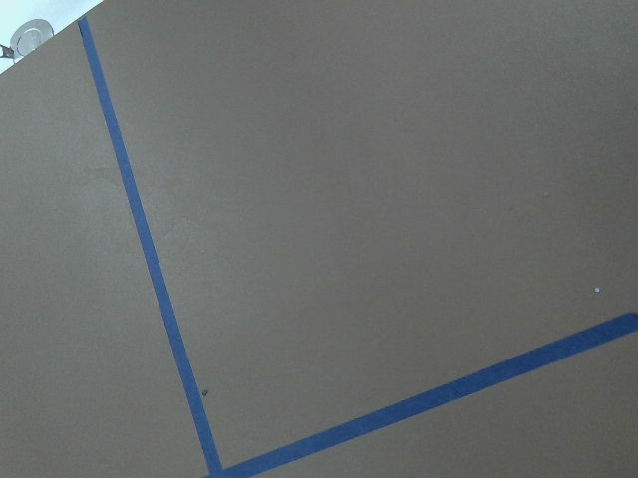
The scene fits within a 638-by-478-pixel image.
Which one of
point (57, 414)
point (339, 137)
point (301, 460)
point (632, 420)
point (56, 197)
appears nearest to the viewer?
point (632, 420)

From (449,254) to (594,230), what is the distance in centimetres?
8.0

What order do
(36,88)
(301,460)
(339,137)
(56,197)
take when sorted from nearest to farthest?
(301,460), (339,137), (56,197), (36,88)

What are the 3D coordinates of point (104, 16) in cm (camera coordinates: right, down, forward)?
(-18.8, -19.7, 40.5)

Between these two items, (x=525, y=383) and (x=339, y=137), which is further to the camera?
(x=339, y=137)

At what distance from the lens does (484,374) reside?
10.50 inches

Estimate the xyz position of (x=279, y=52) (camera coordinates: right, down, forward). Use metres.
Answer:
(-0.029, -0.140, 0.343)

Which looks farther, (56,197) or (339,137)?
(56,197)

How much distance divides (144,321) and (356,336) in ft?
0.533

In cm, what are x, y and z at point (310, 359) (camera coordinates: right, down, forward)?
(-0.6, 7.7, 30.1)

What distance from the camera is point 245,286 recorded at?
0.324m

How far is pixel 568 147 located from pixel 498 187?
0.045 metres

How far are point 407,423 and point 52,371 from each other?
0.911 feet

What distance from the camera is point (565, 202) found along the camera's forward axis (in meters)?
0.267

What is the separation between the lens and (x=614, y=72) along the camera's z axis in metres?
0.269

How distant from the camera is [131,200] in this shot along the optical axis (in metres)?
0.366

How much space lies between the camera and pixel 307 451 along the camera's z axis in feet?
0.958

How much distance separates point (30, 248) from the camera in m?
0.392

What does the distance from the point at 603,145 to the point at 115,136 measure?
352mm

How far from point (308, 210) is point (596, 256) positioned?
0.175 meters

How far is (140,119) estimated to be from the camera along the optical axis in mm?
375

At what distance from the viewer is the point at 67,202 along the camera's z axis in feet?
1.267

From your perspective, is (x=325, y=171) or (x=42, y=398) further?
(x=42, y=398)
